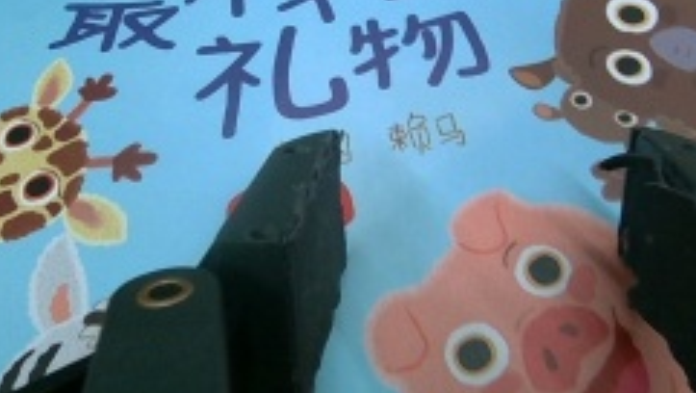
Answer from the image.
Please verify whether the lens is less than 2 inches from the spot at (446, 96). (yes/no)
no

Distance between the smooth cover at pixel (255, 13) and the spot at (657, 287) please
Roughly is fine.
about 4 inches

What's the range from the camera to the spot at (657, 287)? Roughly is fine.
about 3 inches

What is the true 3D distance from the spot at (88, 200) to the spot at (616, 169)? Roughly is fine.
about 4 inches

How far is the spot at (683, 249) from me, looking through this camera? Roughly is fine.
about 3 inches

